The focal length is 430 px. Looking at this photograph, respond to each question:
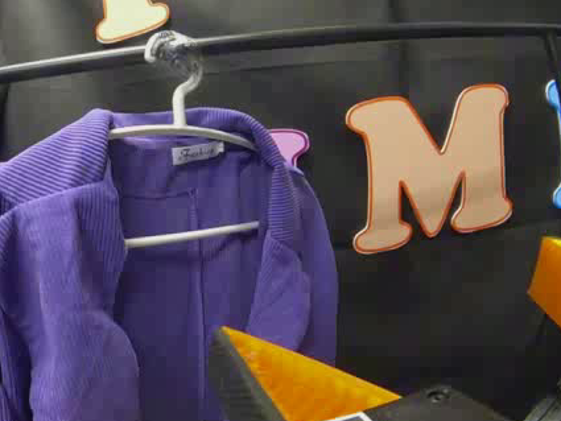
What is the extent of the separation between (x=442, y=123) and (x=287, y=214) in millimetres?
470

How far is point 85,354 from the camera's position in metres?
0.21

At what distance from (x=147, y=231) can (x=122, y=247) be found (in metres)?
0.06

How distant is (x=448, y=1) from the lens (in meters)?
0.70

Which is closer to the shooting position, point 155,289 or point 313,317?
point 155,289

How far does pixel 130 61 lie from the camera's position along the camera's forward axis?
30.9cm

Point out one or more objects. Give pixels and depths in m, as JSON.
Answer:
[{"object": "black rail", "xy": [342, 36], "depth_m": 0.349}]

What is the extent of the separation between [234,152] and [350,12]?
51.7 cm

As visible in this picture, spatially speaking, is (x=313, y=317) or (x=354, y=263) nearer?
(x=313, y=317)

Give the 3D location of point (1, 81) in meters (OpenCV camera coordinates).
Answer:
(-0.232, -0.124, 0.284)

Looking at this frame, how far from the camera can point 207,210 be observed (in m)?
0.35

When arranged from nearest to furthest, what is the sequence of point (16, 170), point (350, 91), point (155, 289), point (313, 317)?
point (16, 170), point (155, 289), point (313, 317), point (350, 91)

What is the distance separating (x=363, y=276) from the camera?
2.404 feet

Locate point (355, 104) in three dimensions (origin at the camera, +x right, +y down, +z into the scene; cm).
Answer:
(13.1, -18.4, 67.0)

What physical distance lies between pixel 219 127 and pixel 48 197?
172mm

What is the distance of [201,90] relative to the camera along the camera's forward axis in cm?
71.1

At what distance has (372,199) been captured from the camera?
2.305ft

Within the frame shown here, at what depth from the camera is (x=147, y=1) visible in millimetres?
710
